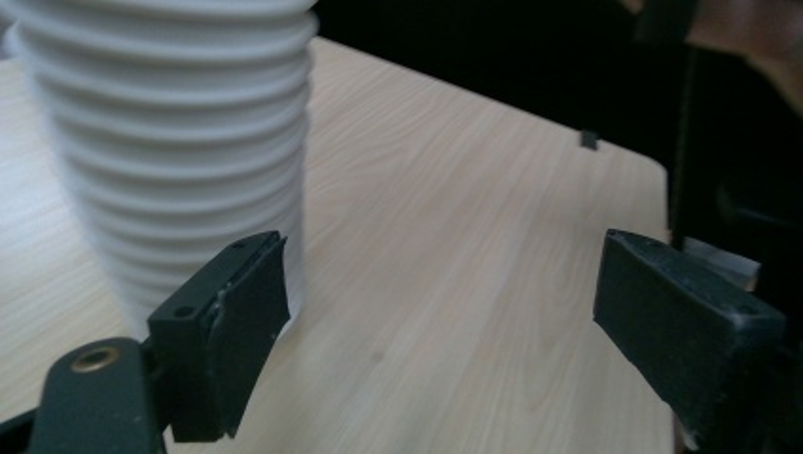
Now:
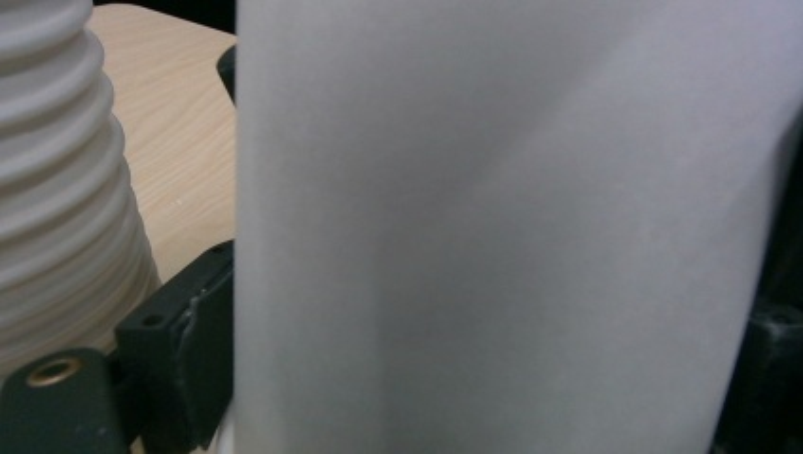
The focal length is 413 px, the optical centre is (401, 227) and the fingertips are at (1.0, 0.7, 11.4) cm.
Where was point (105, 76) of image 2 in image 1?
[311, 82]
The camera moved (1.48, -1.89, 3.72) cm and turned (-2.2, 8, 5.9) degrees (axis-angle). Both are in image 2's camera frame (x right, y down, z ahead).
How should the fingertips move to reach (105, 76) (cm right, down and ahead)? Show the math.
In image 1: (311, 82)
Lens distortion: small
Corrected for the turn = (311, 82) rotated by (2.2, -8, -5.9) degrees = (230, 71)
Parallax in x = 230 - 105 = 125 px
Pixels from centre = 230 - 401 = -171 px
Depth = (focal length * move right - pixels from centre * move ahead) / parallax = (413 * 1.48 - (-171) * 3.72) / 125 = (611.24 - (-636.12)) / 125 = 1247.36 / 125 = 10.0 cm
Right of the camera = (x - centre x) * depth / focal length = (105 - 401) * 10.0 / 413 = -7.2 cm
Down from the camera = (y - centre y) * depth / focal length = (76 - 227) * 10.0 / 413 = -3.7 cm
Offset = (right, down, depth) - fingertips = (-7.2, -3.7, 10.0) - (1.0, 0.7, 11.4) = (-8.2, -4.4, -1.4) cm
Would closing now pinch that exact spot? no
